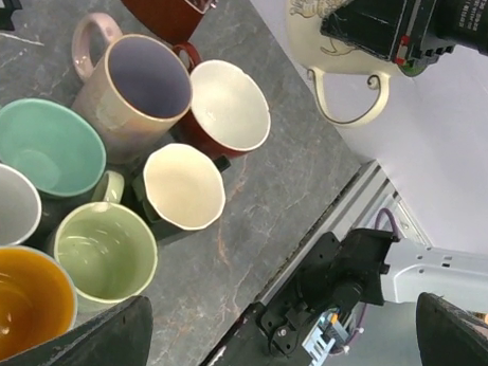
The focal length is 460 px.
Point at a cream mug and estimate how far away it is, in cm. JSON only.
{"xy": [139, 63], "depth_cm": 44.1}
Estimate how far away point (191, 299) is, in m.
0.524
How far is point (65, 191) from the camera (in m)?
0.438
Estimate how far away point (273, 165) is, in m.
0.660
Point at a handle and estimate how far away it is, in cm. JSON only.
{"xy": [97, 20], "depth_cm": 42.0}
